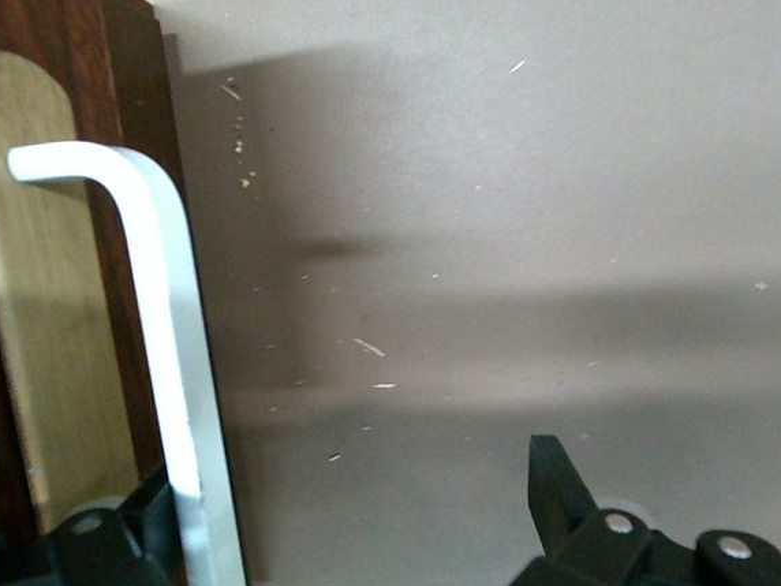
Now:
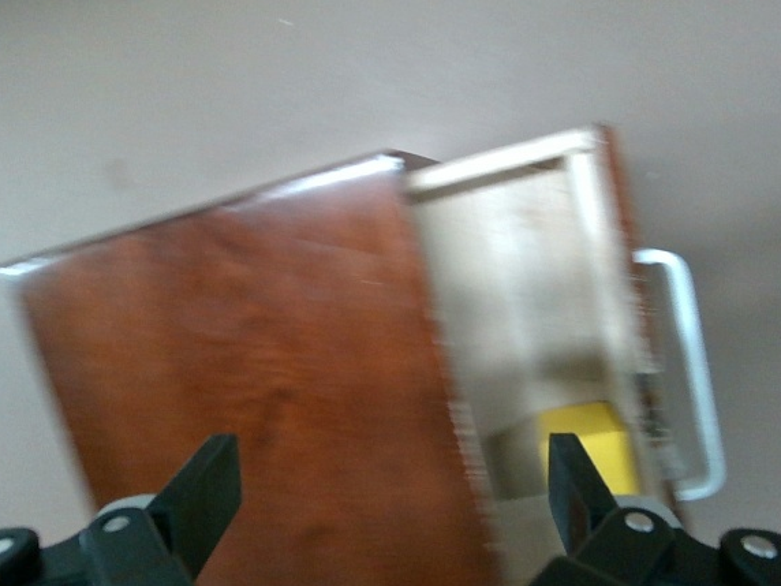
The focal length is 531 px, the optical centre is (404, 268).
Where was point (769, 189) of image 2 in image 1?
[727, 122]
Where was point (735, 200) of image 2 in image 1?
[661, 137]
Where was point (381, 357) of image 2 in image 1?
out of view
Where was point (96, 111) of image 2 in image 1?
out of view
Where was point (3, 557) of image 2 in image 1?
on the gripper
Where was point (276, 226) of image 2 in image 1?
out of view
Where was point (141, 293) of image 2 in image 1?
out of view
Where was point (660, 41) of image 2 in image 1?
out of view
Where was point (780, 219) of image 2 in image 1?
[741, 184]
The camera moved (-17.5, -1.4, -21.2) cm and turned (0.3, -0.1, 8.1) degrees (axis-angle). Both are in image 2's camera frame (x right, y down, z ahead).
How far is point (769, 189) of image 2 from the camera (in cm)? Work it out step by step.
In image 1: (727, 122)
Lens distortion: small
Without the rotation = (727, 122) rotated by (-0.3, 0.1, -8.1) degrees = (704, 81)
Shift in y = 81 - 189 = -108 px
Pixels from centre = 81 - 268 = -187 px
Depth = (focal length × move down - pixels from centre × move ahead) / shift = (531 × (-1.4) - (-187) × (-21.2)) / (-108) = (-743.4 - 3964.4) / (-108) = -4707.8 / (-108) = 43.6 cm
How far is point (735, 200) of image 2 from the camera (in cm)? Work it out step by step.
In image 1: (661, 137)
Lens distortion: small
Without the rotation = (661, 137) rotated by (-0.3, 0.1, -8.1) degrees = (641, 105)
Shift in y = 105 - 200 = -95 px
Pixels from centre = 105 - 268 = -163 px
Depth = (focal length × move down - pixels from centre × move ahead) / shift = (531 × (-1.4) - (-163) × (-21.2)) / (-95) = (-743.4 - 3455.6) / (-95) = -4199 / (-95) = 44.2 cm
